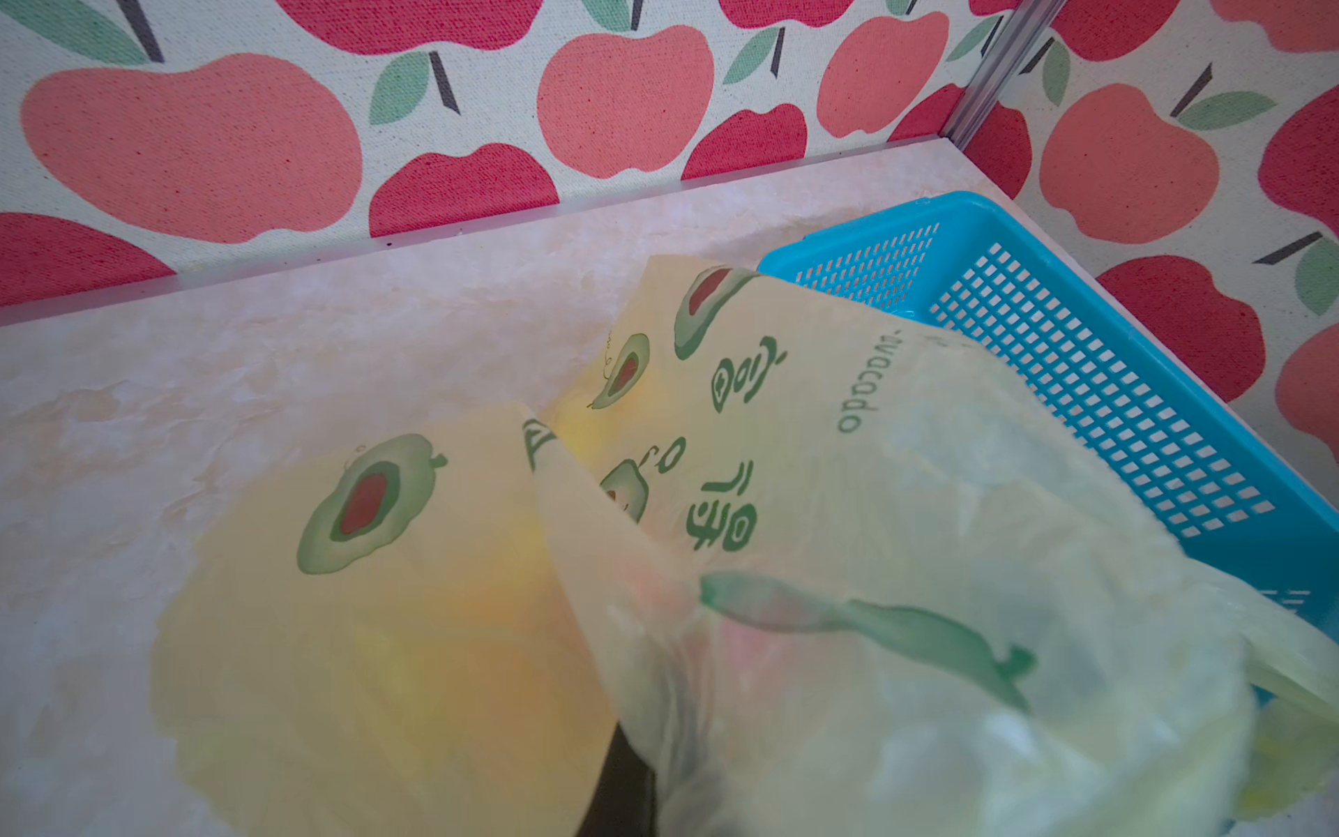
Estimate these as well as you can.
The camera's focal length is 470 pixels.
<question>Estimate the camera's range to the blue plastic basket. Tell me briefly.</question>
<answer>From the viewpoint of this photo, the blue plastic basket is 0.439 meters away.</answer>
